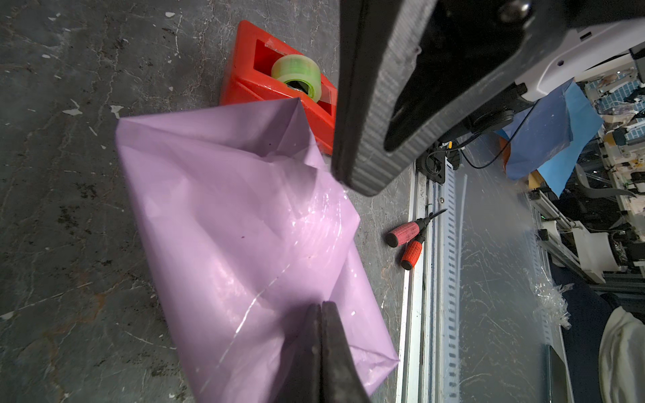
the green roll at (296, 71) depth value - 0.20 m
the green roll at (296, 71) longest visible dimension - 0.04 m
